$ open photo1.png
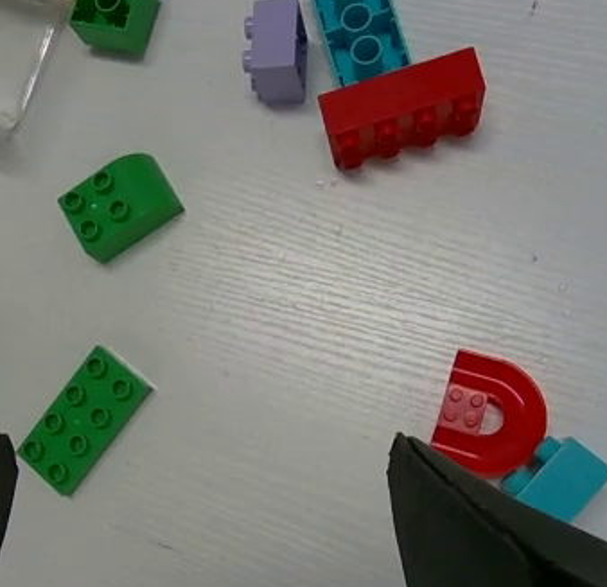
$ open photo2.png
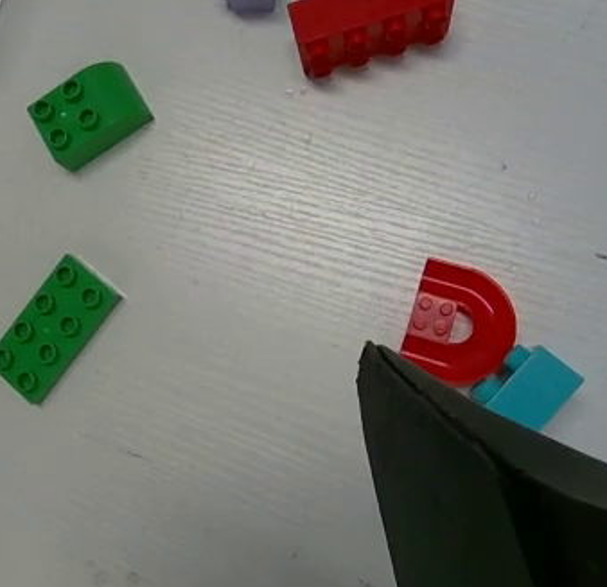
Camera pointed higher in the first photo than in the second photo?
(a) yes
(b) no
(a)
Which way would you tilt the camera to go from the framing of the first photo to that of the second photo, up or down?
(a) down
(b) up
(a)
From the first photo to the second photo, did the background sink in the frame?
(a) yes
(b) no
(b)
